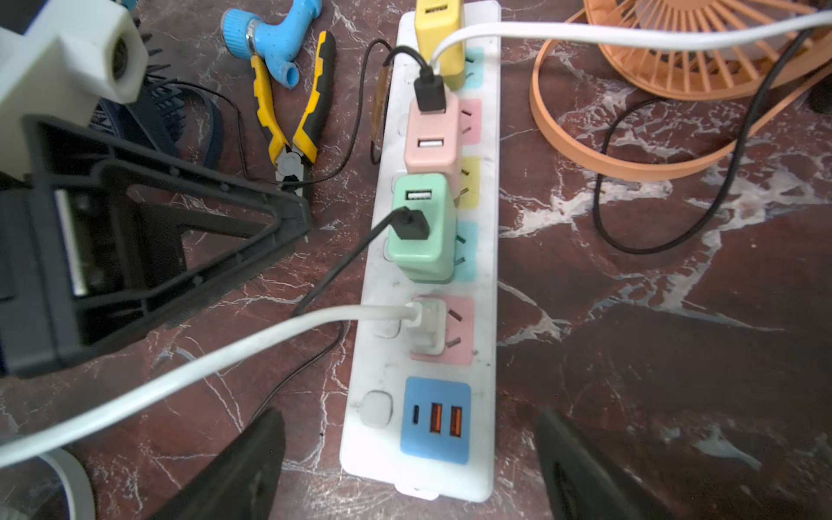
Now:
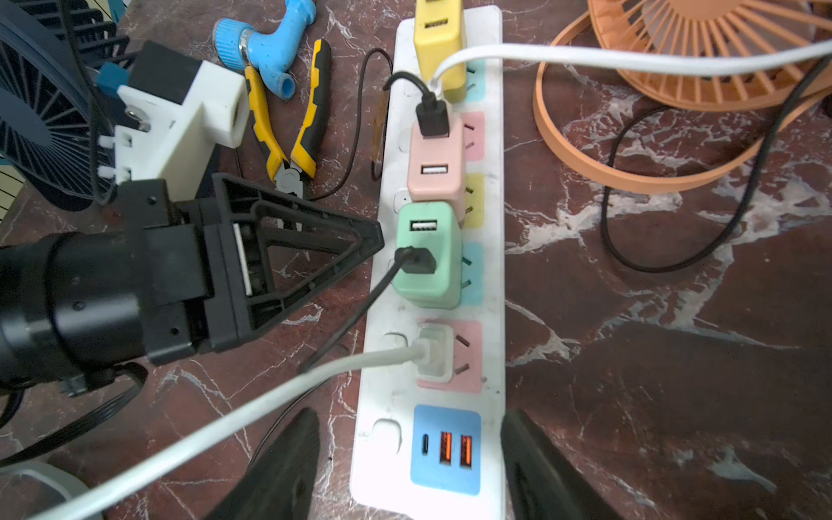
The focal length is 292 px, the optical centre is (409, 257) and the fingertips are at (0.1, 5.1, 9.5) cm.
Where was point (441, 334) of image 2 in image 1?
[434, 305]
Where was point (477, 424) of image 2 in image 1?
[467, 396]
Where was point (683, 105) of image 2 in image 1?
[673, 96]
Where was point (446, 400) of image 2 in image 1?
[437, 372]
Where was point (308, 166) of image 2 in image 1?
[309, 150]
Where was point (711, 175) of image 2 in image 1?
[699, 163]
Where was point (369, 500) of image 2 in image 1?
[359, 470]
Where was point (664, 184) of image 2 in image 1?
[655, 171]
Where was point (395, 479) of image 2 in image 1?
[385, 449]
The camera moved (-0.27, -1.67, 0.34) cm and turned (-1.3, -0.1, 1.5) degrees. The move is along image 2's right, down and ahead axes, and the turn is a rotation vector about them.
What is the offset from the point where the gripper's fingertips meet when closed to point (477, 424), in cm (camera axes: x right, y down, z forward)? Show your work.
Match in image 1: (467, 396)
Lens distortion: small
With the camera's turn undone = (467, 396) rotated by (1.3, 0.1, -1.5) degrees = (470, 386)
Shift in y = 386 − 424 = -38 px
Pixels from centre = 386 − 257 = 129 px
Depth = (focal length × move down − pixels from centre × move ahead) / shift = (292 × (-1.67) − 129 × 0.34) / (-38) = (-487.64 − 43.86) / (-38) = -531.5 / (-38) = 14.0 cm
Right of the camera ≈ 3.3 cm
Down from the camera ≈ 7.5 cm
From the fingertips = (right, down, depth) − fingertips = (3.3, 7.5, 14.0) − (0.1, 5.1, 9.5) = (3.2, 2.4, 4.5) cm
If I closed now, would that point be between the fingertips? no
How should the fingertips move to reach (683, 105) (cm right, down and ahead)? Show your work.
Match in image 1: (673, 96)
Lens distortion: small
With the camera's turn undone = (673, 96) rotated by (1.3, 0.1, -1.5) degrees = (673, 80)
Shift in y = 80 − 105 = -25 px
Pixels from centre = 80 − 257 = -177 px
Depth = (focal length × move down − pixels from centre × move ahead) / shift = (292 × (-1.67) − (-177) × 0.34) / (-25) = (-487.64 − (-60.18)) / (-25) = -427.46 / (-25) = 17.1 cm
Right of the camera ≈ 16.1 cm
Down from the camera ≈ -8.3 cm
From the fingertips = (right, down, depth) − fingertips = (16.1, -8.3, 17.1) − (0.1, 5.1, 9.5) = (16.0, -13.4, 7.6) cm
If I closed now, would that point be between the fingertips? no
